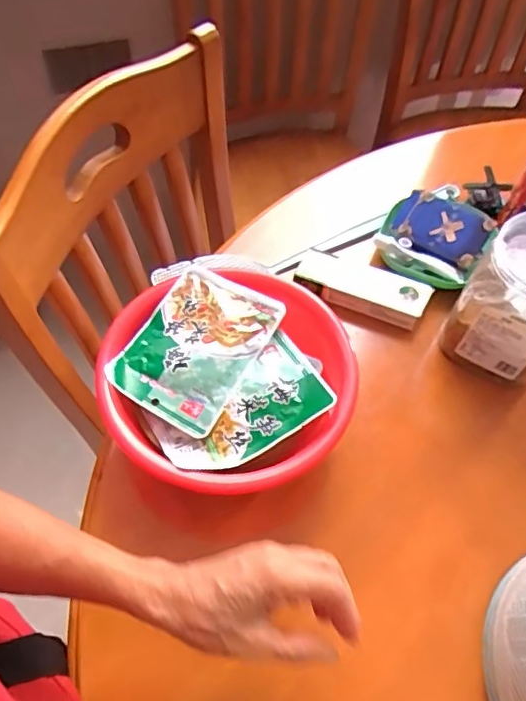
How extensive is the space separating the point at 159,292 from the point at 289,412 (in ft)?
0.592

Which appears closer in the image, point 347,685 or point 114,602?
point 114,602

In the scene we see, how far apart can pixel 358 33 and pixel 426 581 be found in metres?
1.182

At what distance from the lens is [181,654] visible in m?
0.443

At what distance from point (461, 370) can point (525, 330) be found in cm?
9.4

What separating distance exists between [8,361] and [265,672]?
1.201m

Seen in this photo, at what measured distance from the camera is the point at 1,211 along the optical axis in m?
0.493

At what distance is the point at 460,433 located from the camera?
57.7cm

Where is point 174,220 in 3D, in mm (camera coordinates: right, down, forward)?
(-163, -232, 1034)

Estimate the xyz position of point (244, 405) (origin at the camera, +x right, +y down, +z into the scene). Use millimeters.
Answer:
(-18, 50, 498)

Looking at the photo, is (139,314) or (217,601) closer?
(217,601)

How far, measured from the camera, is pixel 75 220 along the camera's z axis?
612mm

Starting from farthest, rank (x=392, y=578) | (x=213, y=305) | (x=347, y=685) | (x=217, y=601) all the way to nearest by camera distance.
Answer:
(x=213, y=305), (x=392, y=578), (x=347, y=685), (x=217, y=601)

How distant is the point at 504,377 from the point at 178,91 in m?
0.488

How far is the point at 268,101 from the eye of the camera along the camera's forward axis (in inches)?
50.84

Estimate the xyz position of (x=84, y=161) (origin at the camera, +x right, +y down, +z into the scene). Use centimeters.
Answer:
(-19.3, -20.0, 60.8)

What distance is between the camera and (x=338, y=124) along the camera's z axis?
139.6 centimetres

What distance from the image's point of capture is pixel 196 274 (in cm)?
56.6

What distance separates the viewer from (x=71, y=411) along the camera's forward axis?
626 mm

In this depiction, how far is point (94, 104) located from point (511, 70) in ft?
3.818

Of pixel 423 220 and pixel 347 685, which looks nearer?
pixel 347 685

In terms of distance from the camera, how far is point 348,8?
1.267 m

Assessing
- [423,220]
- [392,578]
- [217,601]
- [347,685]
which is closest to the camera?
[217,601]
